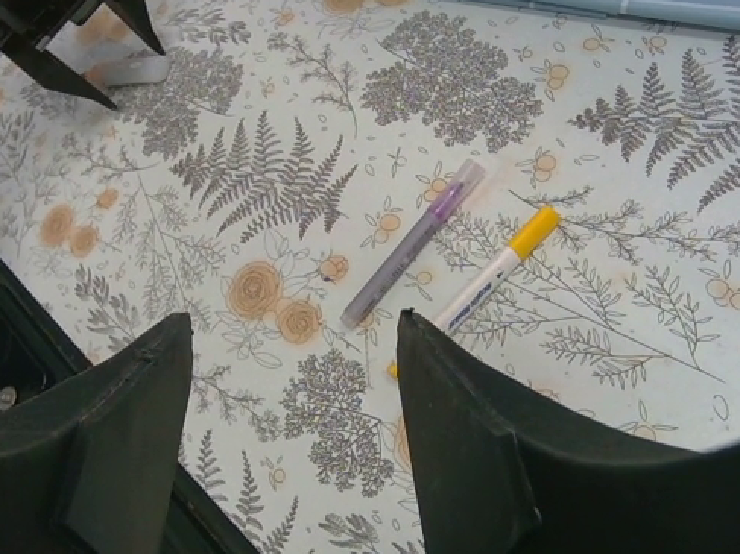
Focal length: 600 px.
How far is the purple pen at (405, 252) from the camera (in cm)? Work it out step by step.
Real size ≈ 11.9 cm
Opposite edges: (345, 325), (478, 165)
Apparent size = sqrt((478 - 345)^2 + (325 - 165)^2) = 208 px
Depth = focal length * real size / apparent size = 600 * 11.9 / 208 = 34.3 cm
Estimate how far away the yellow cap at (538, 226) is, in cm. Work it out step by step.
Real size ≈ 3.0 cm
Opposite edges: (515, 252), (554, 211)
Apparent size = sqrt((554 - 515)^2 + (252 - 211)^2) = 57 px
Depth = focal length * real size / apparent size = 600 * 3.0 / 57 = 31.6 cm
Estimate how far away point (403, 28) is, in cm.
41.3
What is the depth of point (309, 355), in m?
0.357
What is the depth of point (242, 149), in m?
0.440
